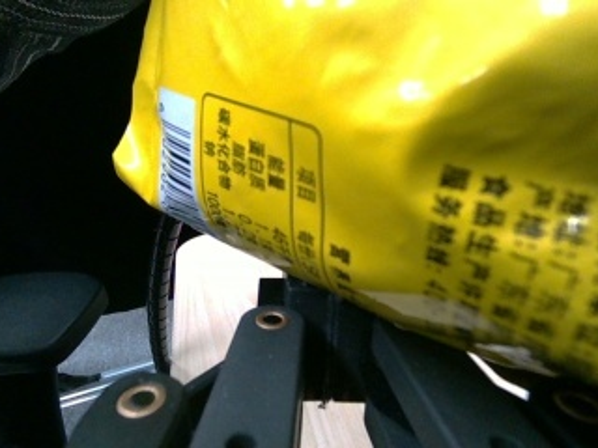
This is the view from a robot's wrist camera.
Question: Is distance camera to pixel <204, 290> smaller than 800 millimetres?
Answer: Yep

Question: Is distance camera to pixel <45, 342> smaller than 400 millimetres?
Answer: Yep

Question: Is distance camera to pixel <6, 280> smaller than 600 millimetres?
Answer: Yep

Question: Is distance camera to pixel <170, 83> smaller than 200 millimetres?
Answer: Yep

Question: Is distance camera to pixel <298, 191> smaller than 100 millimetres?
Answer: Yep

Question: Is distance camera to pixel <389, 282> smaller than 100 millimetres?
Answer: Yep

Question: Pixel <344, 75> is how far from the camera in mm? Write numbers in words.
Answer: Fifty-two millimetres

